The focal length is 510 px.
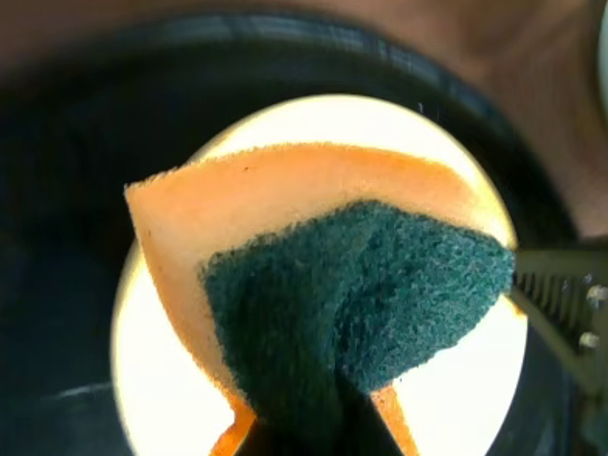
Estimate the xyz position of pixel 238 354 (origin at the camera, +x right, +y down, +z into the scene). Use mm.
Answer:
(-10, 19, 75)

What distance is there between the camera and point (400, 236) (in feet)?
0.263

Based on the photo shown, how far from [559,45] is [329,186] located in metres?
0.285

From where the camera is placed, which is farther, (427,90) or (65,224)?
(427,90)

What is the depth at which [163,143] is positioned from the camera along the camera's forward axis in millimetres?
198

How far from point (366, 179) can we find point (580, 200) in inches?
10.70

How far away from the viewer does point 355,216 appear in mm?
78

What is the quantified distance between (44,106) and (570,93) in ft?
0.935

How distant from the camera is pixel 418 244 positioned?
0.081 m

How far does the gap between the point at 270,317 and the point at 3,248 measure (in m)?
0.140

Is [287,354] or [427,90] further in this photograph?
[427,90]

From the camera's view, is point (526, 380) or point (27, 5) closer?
point (27, 5)

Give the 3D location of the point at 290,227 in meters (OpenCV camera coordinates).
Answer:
(-0.002, 0.000, 0.076)

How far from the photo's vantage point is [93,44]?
188mm

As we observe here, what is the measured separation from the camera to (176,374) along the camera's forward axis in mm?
195

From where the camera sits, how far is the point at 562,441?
0.945 feet

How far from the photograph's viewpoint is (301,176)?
0.273ft

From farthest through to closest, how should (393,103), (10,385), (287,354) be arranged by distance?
(393,103)
(10,385)
(287,354)

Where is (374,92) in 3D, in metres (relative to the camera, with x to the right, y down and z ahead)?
(0.033, -0.064, 0.237)

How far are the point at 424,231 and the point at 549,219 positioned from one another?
0.244 meters

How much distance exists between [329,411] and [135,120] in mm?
153

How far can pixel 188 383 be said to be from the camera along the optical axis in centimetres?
19.6

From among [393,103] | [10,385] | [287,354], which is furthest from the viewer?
[393,103]
